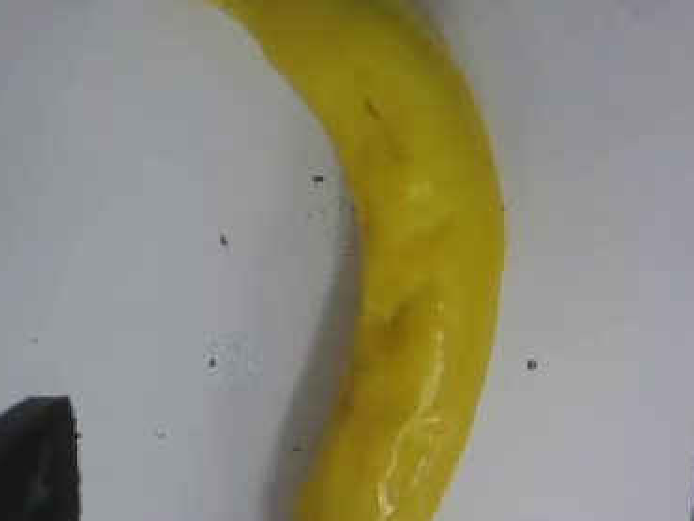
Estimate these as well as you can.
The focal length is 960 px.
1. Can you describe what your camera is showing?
A curved yellow banana with some brownish marks lies on a pale surface dotted with small dark specks, and part of something black shows at the lower left edge.
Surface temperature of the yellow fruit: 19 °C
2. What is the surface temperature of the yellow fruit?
19 °C.
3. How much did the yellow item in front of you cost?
I can't tell its price from the picture.
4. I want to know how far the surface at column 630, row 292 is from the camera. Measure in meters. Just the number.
0.238
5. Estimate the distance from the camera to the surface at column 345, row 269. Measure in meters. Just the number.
0.235
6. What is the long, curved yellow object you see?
A banana.
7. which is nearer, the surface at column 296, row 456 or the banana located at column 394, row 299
banana located at column 394, row 299
